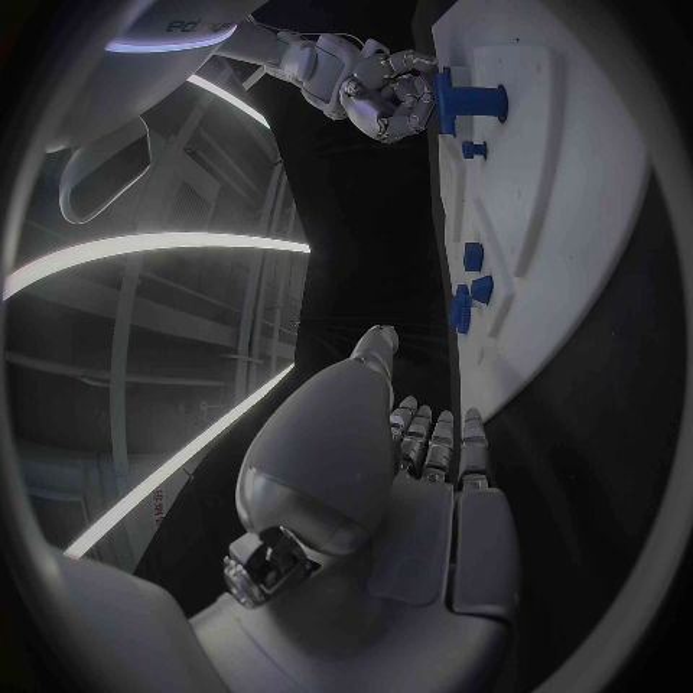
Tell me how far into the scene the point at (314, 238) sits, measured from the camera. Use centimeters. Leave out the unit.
152.0
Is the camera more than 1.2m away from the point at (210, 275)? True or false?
true
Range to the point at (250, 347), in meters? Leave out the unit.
2.287
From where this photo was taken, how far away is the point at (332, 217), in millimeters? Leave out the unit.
1334
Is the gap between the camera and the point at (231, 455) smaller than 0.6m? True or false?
false
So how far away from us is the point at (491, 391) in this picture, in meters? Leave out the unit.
0.160
